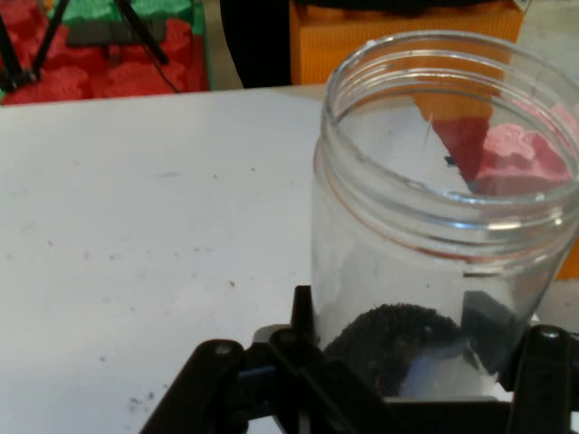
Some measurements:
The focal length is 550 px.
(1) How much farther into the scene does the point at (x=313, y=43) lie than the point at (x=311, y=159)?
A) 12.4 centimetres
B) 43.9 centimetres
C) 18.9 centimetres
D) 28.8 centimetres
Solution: A) 12.4 centimetres
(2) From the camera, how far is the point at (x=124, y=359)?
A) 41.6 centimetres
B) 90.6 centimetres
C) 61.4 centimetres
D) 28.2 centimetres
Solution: A) 41.6 centimetres
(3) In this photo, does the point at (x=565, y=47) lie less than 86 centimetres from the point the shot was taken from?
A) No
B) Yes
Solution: A) No
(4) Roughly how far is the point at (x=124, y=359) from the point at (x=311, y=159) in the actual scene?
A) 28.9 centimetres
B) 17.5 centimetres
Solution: A) 28.9 centimetres
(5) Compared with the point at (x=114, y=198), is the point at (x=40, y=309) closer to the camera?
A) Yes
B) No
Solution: A) Yes
